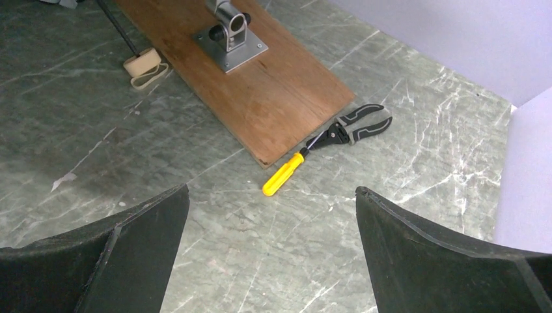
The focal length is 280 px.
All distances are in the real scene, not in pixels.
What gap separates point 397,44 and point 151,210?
2.118 ft

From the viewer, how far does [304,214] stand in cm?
41.4

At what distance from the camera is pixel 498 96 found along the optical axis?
60.3 centimetres

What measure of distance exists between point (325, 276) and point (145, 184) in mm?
278

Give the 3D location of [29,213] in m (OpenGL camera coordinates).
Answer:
(-0.314, -0.073, -0.349)

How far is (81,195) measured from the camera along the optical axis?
1.210 feet

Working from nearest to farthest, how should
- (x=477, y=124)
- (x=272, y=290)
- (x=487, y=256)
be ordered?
(x=487, y=256) < (x=272, y=290) < (x=477, y=124)

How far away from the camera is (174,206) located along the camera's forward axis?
0.425ft

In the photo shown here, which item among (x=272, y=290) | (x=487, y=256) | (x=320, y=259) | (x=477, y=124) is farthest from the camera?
(x=477, y=124)

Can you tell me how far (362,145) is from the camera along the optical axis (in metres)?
0.484

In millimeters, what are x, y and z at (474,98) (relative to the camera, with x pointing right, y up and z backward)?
(404, 119, -586)

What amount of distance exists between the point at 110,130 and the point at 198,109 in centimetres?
13.0

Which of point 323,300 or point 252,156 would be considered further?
point 252,156

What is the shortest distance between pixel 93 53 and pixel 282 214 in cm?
40.4

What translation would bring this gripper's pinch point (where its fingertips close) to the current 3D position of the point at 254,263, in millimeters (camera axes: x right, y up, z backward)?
(-30, -124, -225)

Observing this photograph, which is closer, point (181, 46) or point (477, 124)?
point (181, 46)

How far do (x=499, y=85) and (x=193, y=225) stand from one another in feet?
2.183

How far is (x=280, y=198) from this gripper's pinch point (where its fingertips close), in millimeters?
273

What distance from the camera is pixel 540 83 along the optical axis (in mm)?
553

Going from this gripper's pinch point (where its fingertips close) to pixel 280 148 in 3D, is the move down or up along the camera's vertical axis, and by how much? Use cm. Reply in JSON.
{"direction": "up", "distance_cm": 2.9}

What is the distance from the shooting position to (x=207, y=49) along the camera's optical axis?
490 mm

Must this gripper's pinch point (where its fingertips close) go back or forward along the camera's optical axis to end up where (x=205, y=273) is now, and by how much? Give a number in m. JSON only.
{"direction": "forward", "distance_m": 0.209}

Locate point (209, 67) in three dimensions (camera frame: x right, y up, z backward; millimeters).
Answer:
(-122, 148, -477)

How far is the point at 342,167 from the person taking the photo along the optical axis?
46.0 cm

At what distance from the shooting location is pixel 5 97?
40.4cm

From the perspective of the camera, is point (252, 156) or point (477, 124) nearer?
point (252, 156)

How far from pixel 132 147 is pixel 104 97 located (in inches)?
3.88
